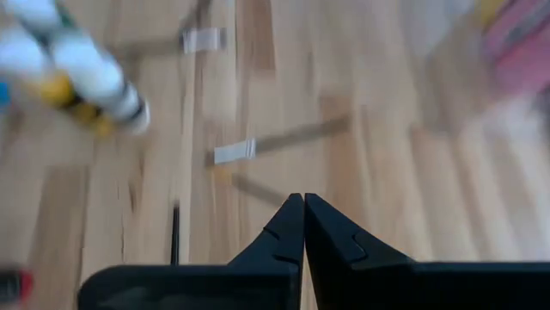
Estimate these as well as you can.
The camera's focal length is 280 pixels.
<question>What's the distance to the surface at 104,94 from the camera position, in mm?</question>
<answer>210 millimeters.</answer>
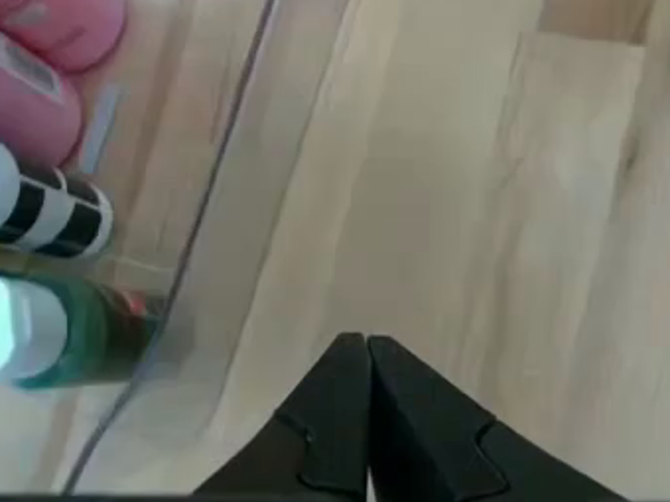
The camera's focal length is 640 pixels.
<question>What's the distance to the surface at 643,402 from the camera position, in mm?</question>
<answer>217 millimeters.</answer>
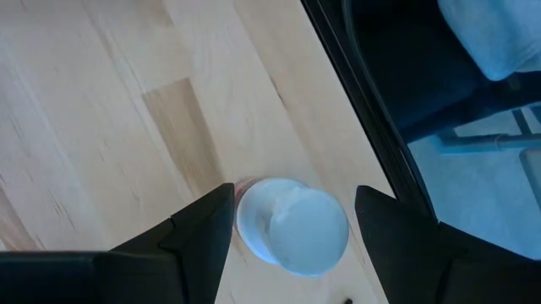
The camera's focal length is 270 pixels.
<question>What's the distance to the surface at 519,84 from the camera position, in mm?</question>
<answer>598 millimeters.</answer>
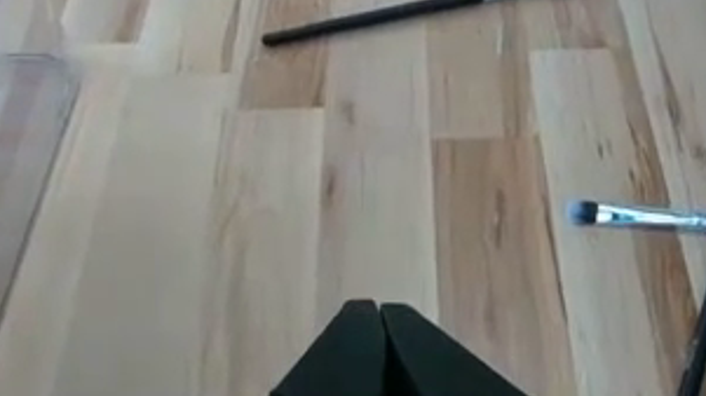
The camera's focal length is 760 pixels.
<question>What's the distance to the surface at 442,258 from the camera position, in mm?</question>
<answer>283 millimeters.</answer>
